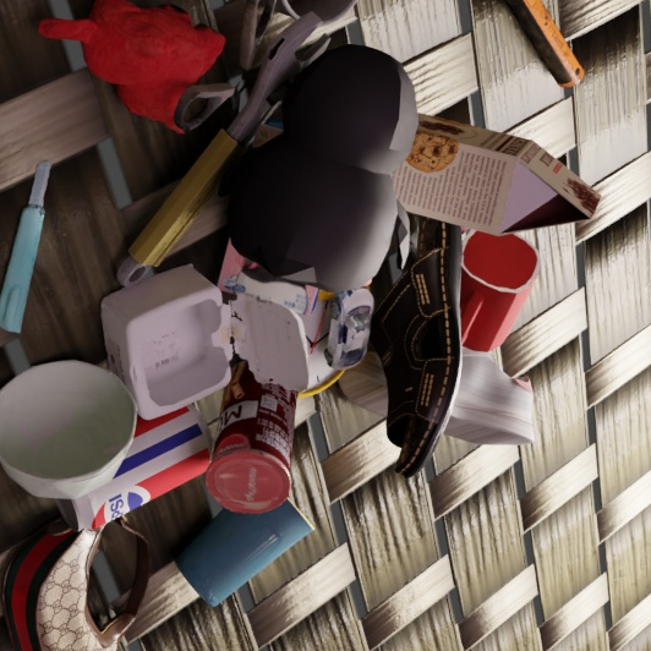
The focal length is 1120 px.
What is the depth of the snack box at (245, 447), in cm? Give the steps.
Edge pixels: (269, 383), (241, 514)
True size ≈ 11.6 cm
Apparent size = √((269 - 241)² + (514 - 383)²) = 134 px
Depth = focal length · true size / apparent size = 1120 · 11.6 / 134 = 97.0 cm
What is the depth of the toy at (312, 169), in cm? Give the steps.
Edge pixels: (341, 45), (340, 292)
True size ≈ 18.9 cm
Apparent size = √((341 - 340)² + (292 - 45)²) = 247 px
Depth = focal length · true size / apparent size = 1120 · 18.9 / 247 = 85.7 cm
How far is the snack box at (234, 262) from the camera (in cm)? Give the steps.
Edge pixels: (279, 127), (229, 295)
True size ≈ 15.1 cm
Apparent size = √((279 - 229)² + (295 - 127)²) = 175 px
Depth = focal length · true size / apparent size = 1120 · 15.1 / 175 = 96.6 cm
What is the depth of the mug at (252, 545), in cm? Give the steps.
Edge pixels: (186, 581), (291, 498)
True size ≈ 12.8 cm
Apparent size = √((291 - 186)² + (581 - 498)²) = 134 px
Depth = focal length · true size / apparent size = 1120 · 12.8 / 134 = 107.0 cm
